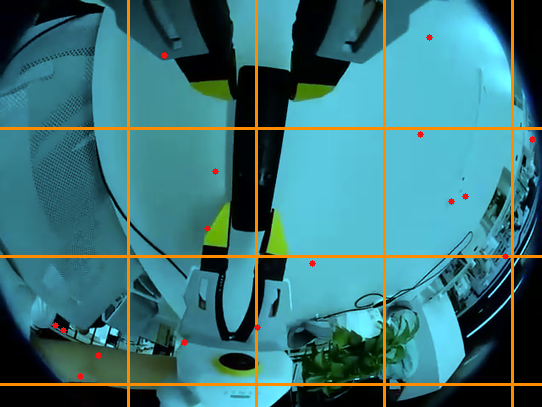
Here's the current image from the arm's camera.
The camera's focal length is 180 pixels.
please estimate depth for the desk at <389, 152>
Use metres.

0.160 meters.

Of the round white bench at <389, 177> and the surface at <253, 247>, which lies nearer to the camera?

The round white bench at <389, 177>.

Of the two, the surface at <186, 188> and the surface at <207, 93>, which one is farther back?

The surface at <186, 188>.

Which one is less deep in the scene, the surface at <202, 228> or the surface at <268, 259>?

The surface at <268, 259>.

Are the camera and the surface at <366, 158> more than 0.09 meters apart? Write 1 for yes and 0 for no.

1

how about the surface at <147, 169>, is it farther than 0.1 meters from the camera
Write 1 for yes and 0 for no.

1

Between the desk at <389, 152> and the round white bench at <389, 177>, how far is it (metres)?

0.034 meters.

